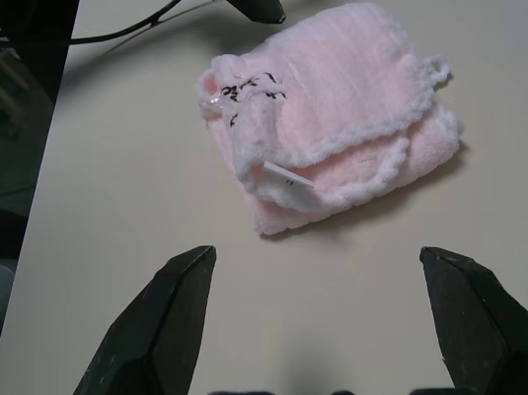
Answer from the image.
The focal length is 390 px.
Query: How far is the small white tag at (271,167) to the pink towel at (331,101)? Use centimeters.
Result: 5.8cm
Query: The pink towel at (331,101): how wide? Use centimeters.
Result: 16.9cm
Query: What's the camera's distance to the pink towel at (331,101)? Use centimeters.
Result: 22.0cm
